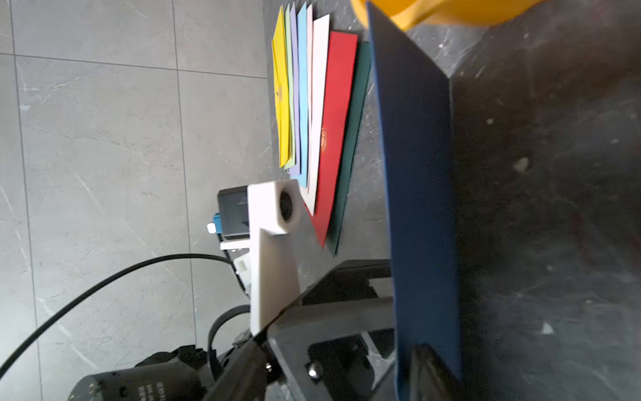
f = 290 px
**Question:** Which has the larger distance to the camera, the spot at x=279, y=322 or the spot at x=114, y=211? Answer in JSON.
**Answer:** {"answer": "spot at x=114, y=211"}

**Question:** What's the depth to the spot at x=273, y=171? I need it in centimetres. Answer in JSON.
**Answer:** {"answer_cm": 64}

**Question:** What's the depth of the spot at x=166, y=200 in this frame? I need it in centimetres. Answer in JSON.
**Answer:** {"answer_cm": 63}

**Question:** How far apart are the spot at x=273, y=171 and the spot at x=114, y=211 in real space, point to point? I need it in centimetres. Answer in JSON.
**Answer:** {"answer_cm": 31}

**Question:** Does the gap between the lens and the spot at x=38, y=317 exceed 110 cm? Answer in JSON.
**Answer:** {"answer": false}

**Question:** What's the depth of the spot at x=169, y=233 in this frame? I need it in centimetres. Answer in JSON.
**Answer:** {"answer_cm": 64}

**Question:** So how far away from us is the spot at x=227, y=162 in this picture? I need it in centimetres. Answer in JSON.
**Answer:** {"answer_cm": 67}

